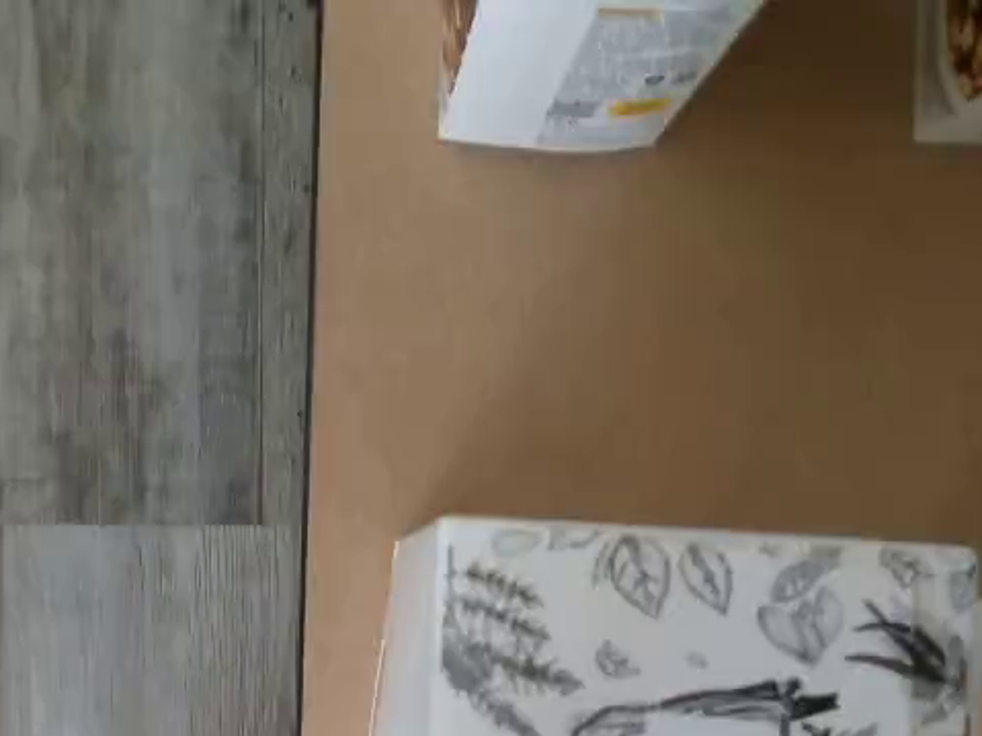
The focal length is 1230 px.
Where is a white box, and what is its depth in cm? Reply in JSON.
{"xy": [540, 72], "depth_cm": 27.6}
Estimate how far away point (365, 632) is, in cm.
32.3
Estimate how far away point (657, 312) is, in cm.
33.1
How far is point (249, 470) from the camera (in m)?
0.40
